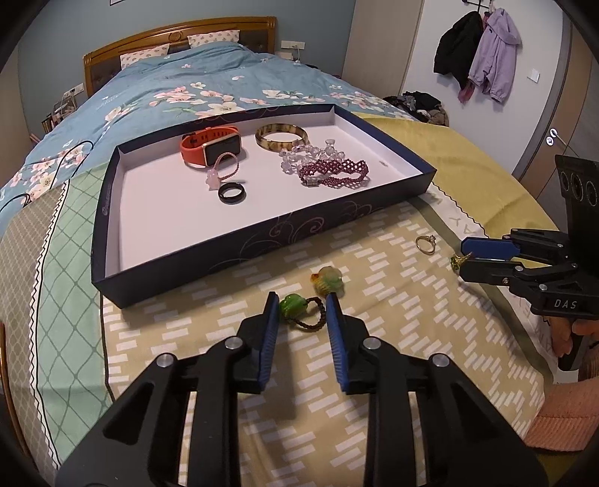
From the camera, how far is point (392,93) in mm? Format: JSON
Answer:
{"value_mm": 1669}
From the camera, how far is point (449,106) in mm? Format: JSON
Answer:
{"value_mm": 1243}
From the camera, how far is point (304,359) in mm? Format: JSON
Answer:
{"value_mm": 111}
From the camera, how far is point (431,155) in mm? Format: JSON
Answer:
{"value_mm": 303}
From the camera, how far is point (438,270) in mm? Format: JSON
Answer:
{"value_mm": 160}
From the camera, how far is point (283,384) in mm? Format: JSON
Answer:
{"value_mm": 101}
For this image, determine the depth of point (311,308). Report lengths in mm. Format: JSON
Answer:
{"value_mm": 130}
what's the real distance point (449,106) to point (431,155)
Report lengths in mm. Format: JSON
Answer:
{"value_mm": 1573}
